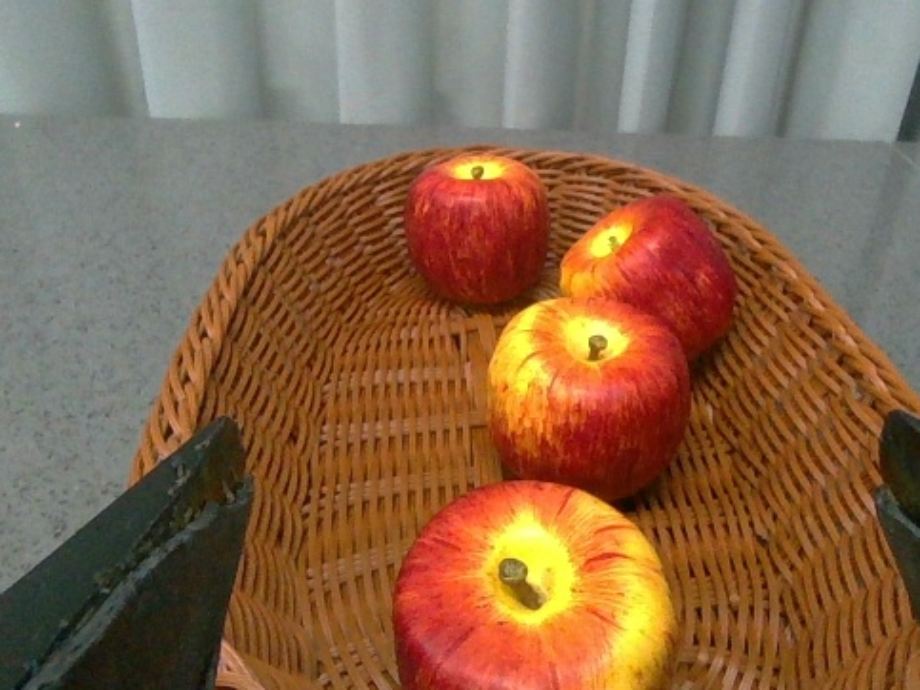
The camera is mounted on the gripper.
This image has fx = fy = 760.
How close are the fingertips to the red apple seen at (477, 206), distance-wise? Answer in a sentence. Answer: The gap is 24.4 cm.
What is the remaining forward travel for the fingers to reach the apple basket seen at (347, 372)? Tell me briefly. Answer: Approx. 19.2 cm.
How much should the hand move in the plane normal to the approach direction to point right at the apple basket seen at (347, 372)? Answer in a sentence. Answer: It's 6.7 cm left and 14.1 cm down in the gripper's frame.
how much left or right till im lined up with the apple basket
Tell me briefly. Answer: About 6.7 cm left.
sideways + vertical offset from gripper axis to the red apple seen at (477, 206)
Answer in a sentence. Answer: To line the gripper up with the red apple seen at (477, 206) in its own frame, it should move 0.9 cm left and 7.8 cm down.
